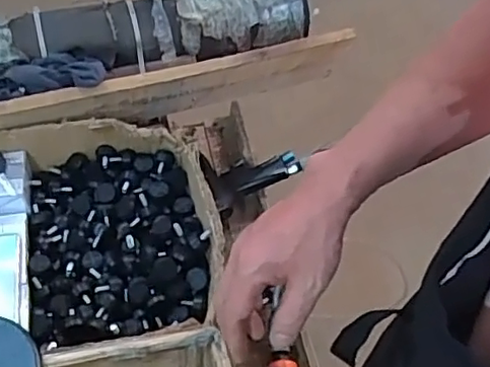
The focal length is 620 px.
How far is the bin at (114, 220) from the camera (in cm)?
80.8
